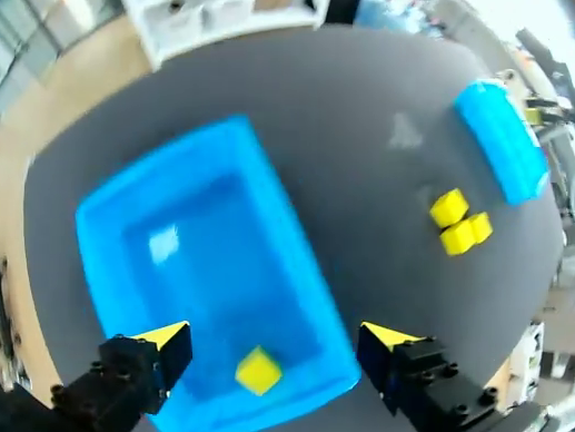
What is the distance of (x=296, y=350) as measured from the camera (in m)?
0.202

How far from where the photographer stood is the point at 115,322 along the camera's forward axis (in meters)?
0.141

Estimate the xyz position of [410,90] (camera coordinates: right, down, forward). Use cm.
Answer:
(20.5, -21.2, 31.0)

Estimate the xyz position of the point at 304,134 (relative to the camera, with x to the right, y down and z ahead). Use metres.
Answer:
(0.020, -0.095, 0.261)

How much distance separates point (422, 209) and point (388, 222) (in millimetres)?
56

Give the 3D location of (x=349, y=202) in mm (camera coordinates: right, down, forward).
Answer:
(67, -16, 247)

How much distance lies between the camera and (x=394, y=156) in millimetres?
269

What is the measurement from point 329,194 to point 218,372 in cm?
21.8

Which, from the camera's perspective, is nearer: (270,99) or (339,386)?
(339,386)

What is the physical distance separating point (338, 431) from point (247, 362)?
0.503 feet

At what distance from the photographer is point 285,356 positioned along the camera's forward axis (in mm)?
198

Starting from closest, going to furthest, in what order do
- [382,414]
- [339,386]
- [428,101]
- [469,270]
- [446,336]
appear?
1. [339,386]
2. [382,414]
3. [446,336]
4. [469,270]
5. [428,101]

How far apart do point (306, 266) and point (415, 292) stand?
160mm

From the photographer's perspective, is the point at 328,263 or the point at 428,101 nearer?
the point at 328,263

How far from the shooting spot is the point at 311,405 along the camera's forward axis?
128mm

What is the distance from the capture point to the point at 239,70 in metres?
0.279

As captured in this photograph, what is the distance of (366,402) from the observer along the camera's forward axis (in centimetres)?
19.2

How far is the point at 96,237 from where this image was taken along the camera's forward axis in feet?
0.537

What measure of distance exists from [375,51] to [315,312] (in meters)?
0.429

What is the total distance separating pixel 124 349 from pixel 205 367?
0.169m

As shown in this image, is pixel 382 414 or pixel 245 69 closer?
pixel 382 414

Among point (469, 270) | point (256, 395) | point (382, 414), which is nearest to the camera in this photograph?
point (256, 395)

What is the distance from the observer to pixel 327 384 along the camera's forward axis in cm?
14.1
